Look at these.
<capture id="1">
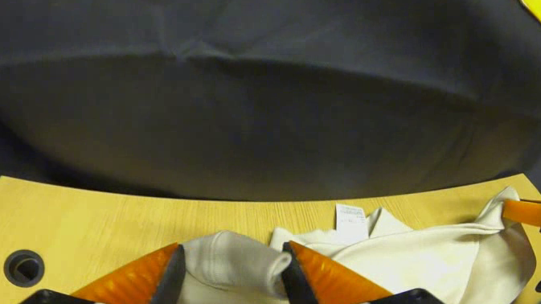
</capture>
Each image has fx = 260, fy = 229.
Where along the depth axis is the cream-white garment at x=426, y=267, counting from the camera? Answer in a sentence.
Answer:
It's 0.201 m away.
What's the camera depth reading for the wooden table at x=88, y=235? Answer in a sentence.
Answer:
It's roughly 0.191 m from the lens.
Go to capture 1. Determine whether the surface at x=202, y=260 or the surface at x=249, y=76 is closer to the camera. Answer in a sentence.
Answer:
The surface at x=202, y=260 is nearer the lens.
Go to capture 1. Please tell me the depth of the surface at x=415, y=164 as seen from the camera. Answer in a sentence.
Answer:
I'd estimate 0.263 m.
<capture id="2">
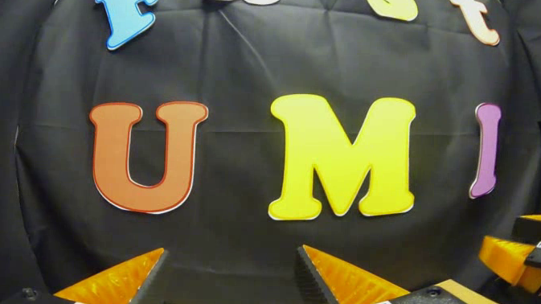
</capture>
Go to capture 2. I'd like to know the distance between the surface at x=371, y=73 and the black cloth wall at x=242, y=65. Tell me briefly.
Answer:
Around 0.282 m.
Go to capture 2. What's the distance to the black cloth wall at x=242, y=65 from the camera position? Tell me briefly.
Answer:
Around 0.500 m.
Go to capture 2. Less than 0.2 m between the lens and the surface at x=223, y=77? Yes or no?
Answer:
No.
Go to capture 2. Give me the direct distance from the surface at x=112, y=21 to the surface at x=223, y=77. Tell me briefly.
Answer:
Roughly 0.352 m in a straight line.
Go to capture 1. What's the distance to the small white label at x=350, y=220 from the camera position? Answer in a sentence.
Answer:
The camera is 0.261 m from the small white label at x=350, y=220.
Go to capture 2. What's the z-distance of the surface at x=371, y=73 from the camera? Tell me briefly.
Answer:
Estimated at 0.513 m.
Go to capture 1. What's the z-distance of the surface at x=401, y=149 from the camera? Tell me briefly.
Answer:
Looks like 0.243 m.
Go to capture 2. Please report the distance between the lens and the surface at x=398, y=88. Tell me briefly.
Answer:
Somewhere near 0.514 m.
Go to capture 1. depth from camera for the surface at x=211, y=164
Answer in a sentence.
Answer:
That's 0.230 m.
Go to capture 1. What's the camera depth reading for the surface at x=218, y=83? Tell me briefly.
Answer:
About 0.177 m from the camera.
